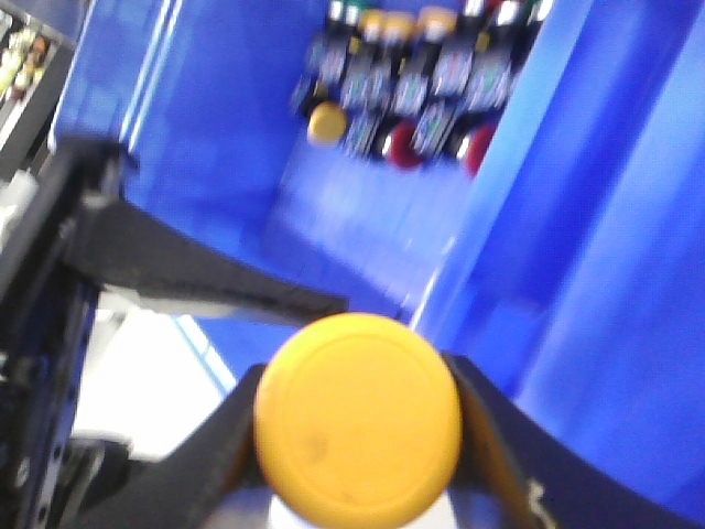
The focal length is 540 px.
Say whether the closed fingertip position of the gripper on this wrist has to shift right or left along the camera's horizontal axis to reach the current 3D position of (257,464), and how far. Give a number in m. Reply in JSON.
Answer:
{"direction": "left", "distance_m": 0.017}

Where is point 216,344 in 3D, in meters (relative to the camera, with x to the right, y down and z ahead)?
(-0.088, 0.057, 0.340)

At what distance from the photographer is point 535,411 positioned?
16.3 centimetres

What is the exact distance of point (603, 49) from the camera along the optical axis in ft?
0.501

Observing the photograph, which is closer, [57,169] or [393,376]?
[393,376]

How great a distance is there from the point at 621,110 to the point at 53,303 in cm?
16.3

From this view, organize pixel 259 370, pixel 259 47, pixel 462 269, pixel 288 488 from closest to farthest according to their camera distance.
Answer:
1. pixel 288 488
2. pixel 259 370
3. pixel 462 269
4. pixel 259 47

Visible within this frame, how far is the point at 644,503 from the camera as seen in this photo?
0.065m

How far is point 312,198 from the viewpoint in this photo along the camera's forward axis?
1.835 ft

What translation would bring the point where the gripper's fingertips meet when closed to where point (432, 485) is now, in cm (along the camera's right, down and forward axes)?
(1.2, 0.6, -2.8)

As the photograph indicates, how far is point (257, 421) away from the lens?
90 mm

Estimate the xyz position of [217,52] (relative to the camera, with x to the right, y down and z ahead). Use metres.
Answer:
(-0.137, -0.198, 0.535)

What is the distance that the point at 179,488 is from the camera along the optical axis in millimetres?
71

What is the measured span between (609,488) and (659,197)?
0.337 ft

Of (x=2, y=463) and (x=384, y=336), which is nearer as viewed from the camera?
(x=384, y=336)

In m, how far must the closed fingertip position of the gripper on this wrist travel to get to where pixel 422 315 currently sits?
0.038

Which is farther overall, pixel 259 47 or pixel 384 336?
pixel 259 47

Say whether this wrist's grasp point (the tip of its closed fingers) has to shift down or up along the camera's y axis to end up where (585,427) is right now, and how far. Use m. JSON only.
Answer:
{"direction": "down", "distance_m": 0.019}

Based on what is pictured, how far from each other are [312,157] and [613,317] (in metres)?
0.456

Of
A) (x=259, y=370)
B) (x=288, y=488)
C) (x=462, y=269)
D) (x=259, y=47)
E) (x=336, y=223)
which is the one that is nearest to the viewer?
(x=288, y=488)

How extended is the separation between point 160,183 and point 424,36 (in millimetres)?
293

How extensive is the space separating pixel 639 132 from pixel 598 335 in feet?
0.198

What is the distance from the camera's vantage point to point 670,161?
142 mm

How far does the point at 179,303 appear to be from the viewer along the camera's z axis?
145mm

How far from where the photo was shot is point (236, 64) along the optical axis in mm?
550

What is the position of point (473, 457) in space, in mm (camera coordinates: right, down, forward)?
(19, 34, 90)
